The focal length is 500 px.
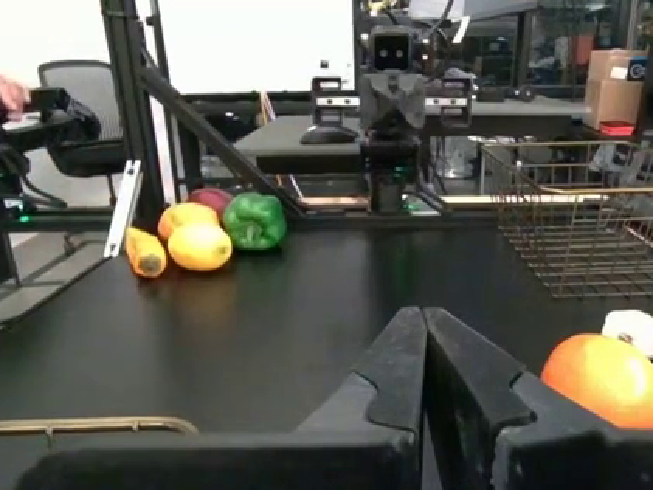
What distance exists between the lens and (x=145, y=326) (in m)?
0.507

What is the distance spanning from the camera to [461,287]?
1.800 feet

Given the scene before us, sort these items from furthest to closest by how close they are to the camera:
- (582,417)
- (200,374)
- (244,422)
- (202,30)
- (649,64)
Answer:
(649,64), (202,30), (200,374), (244,422), (582,417)

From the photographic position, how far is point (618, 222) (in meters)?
0.723

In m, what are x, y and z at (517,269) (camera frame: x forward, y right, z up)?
(0.588, 0.232, -0.029)

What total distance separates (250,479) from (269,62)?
4.887 feet

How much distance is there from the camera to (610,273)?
1.838 feet

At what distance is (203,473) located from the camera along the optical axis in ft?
0.117

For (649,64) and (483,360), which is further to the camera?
(649,64)

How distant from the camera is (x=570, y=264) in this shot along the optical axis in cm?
59.4

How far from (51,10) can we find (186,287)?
132.56 inches

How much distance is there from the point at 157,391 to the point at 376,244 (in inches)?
14.56

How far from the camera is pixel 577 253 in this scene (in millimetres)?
629

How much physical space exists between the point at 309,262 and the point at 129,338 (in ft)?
0.754

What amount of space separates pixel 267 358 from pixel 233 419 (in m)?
0.077

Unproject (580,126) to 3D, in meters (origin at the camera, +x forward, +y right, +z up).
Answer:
(1.051, 0.561, 0.262)

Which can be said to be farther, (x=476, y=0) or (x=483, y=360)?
(x=476, y=0)

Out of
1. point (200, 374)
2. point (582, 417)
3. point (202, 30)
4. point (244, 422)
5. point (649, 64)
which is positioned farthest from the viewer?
point (649, 64)

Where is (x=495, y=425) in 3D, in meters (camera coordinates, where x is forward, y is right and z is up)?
(0.058, 0.020, -0.022)

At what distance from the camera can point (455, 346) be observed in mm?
82

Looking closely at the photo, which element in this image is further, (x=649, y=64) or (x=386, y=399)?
(x=649, y=64)

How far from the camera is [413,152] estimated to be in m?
0.705

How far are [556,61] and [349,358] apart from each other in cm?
419.2
